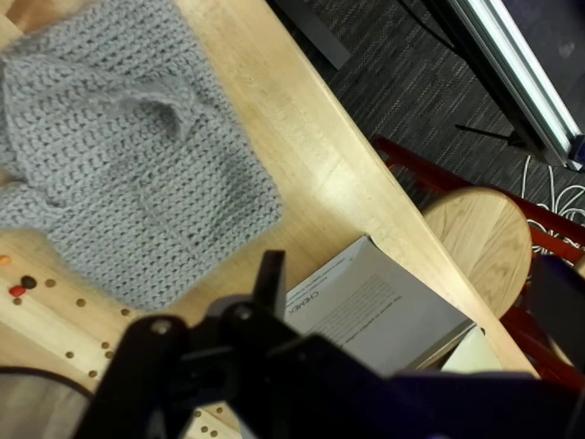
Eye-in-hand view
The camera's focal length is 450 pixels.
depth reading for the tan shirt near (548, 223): Not in the image.
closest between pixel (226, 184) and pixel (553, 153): Pixel (226, 184).
